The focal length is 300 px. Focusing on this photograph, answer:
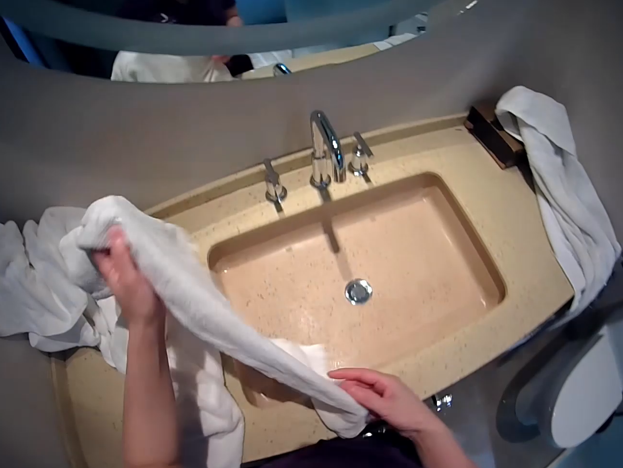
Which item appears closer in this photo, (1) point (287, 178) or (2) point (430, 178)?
(1) point (287, 178)

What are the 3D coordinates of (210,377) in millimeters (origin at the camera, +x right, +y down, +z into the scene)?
(-164, 232, 423)

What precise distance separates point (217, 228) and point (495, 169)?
0.716 metres

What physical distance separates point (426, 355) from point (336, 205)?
41.8cm

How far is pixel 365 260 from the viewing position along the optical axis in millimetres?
691

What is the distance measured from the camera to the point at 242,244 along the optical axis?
712 mm

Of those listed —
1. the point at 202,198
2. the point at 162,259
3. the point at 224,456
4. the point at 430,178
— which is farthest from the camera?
the point at 430,178

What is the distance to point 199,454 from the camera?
0.367 meters

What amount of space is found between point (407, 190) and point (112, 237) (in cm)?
69.0

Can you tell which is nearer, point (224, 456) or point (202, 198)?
point (224, 456)

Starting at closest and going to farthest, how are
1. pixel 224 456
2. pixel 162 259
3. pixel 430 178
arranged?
1. pixel 162 259
2. pixel 224 456
3. pixel 430 178

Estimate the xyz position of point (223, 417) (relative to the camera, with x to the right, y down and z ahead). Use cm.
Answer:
(-14.0, 29.3, 39.3)

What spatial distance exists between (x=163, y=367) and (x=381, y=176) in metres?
0.581

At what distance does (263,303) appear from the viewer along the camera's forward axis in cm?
65.0

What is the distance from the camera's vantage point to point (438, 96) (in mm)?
672

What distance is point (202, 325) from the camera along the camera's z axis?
26.9 centimetres

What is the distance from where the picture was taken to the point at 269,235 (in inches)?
28.31

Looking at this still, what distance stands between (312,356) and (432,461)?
0.916ft

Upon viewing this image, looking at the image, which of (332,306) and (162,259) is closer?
(162,259)

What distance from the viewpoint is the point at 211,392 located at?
0.403 metres

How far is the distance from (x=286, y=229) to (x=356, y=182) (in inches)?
8.01

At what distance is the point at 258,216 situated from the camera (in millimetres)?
630

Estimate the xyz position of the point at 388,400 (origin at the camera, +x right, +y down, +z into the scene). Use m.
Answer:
(0.091, 0.191, 0.296)
